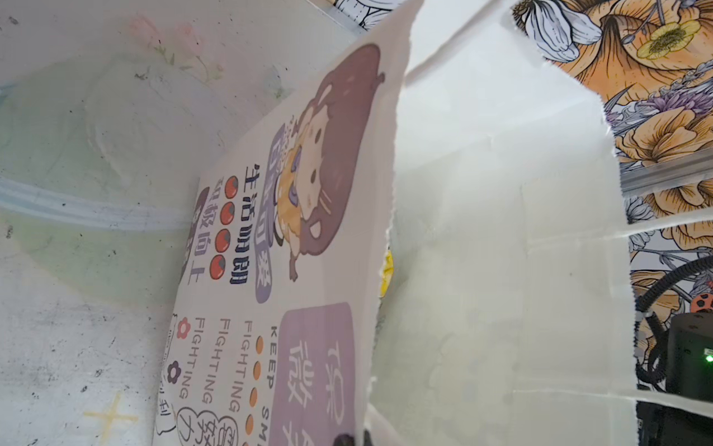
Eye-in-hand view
farther target (point (81, 4), point (208, 378))	point (81, 4)
less depth (point (574, 23) vs point (53, 361))	point (53, 361)
depth order point (289, 109) vs point (25, 400) - farther	point (25, 400)
camera-to-point (496, 78) distance	18.7 cm
